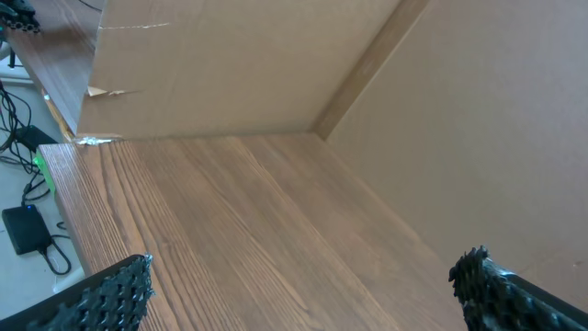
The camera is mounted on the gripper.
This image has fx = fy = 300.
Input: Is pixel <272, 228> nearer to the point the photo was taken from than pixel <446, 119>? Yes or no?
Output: yes
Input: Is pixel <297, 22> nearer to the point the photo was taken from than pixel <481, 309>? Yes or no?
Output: no
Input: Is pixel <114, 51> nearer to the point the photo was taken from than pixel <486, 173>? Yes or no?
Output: yes
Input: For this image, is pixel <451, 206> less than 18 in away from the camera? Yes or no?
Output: no
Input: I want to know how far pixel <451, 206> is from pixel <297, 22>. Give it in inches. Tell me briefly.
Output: Estimated: 25.7 in.
